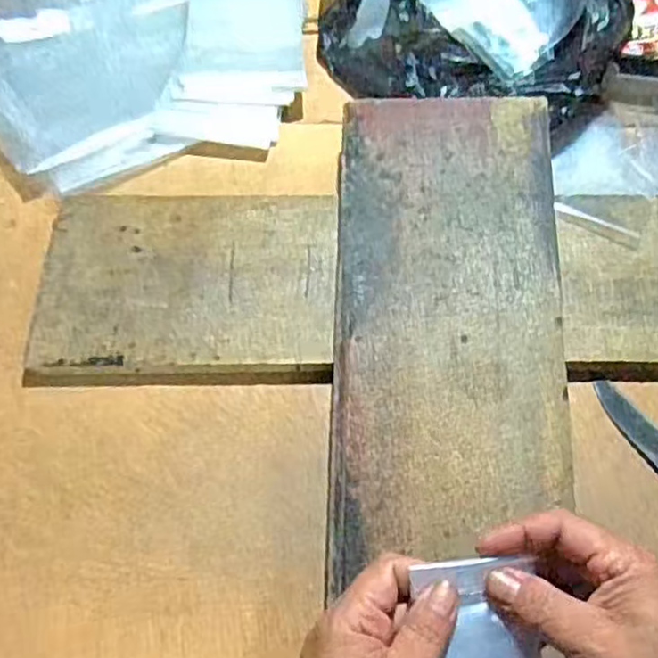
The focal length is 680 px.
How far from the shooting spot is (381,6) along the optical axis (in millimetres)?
674

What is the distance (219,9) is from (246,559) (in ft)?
1.750

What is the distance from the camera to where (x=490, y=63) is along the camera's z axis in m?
0.635

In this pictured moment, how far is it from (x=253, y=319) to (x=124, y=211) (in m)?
0.161

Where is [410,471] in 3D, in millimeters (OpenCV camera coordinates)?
(61, 107, 498)

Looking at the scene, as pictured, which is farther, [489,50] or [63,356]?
[489,50]

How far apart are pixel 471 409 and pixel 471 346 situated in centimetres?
5.1

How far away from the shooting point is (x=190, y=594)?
20.31 inches

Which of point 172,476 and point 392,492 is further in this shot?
point 172,476

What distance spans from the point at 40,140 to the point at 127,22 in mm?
177

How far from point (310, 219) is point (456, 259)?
0.142 m

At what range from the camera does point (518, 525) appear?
0.334 m

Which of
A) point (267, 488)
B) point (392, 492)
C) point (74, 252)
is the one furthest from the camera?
point (74, 252)

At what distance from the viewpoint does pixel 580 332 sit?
0.552 m

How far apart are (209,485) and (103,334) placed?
154mm

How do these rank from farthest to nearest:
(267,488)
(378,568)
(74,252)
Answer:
(74,252) > (267,488) > (378,568)

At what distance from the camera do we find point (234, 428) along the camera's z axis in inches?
22.42

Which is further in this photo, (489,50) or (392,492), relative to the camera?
(489,50)

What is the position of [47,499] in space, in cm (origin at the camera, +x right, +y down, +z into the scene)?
(-21.8, 13.5, 55.6)

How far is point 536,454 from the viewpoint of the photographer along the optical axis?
19.38 inches

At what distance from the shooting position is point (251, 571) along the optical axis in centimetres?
51.9

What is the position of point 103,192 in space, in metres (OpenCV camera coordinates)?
(-0.204, -0.124, 0.665)

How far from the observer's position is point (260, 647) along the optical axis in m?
0.492
